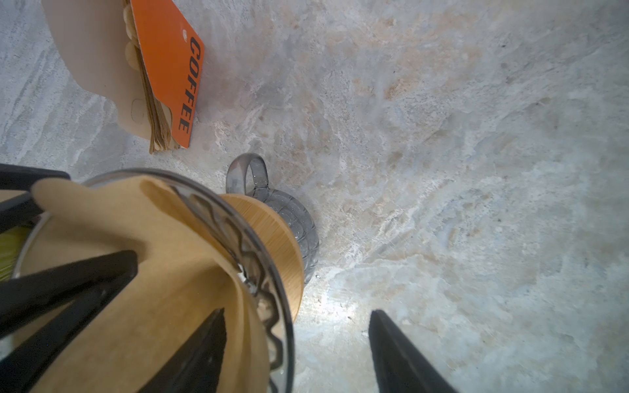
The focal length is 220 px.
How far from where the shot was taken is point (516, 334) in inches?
8.38

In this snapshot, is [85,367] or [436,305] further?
[436,305]

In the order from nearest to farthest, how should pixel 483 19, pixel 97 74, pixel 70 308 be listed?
1. pixel 70 308
2. pixel 97 74
3. pixel 483 19

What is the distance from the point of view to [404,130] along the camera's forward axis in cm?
22.1

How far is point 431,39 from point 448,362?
0.990 feet

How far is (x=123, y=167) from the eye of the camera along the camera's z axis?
273 millimetres

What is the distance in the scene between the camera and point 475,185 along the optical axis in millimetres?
213

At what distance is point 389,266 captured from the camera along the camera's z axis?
0.229 metres

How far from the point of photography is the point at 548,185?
0.667 feet

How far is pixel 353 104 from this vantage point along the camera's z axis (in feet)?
0.746

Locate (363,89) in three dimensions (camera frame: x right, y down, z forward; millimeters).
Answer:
(67, -102, 225)

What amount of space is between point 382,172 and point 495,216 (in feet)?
0.369

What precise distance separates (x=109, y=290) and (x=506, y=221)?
303mm

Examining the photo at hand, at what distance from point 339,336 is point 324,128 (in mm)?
211

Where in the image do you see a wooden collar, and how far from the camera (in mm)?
(272, 221), 132 mm

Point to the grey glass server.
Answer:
(303, 231)

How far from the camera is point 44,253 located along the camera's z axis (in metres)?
0.074

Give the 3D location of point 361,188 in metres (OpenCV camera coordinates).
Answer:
(0.066, -0.007, 0.230)
